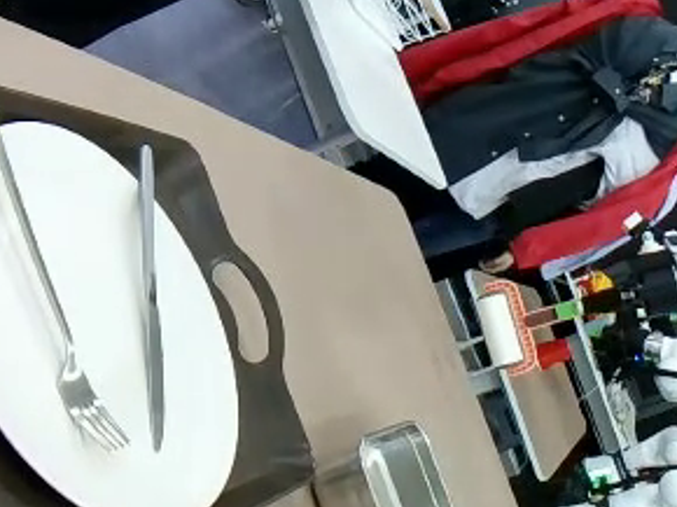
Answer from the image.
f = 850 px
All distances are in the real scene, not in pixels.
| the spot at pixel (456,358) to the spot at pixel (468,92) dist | 1.03 m. |
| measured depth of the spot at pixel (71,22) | 1.14 m. |
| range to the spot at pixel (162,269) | 0.57 m. |
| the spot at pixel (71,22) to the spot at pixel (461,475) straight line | 0.82 m. |
